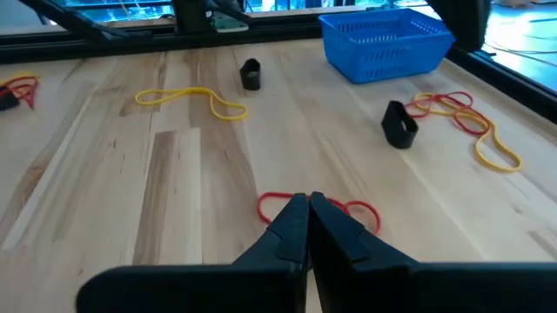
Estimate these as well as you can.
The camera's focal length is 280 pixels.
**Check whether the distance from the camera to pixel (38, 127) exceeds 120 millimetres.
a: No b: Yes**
b

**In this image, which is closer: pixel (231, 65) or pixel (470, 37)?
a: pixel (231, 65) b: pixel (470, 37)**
b

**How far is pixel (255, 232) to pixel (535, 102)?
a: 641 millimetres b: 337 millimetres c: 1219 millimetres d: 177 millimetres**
b

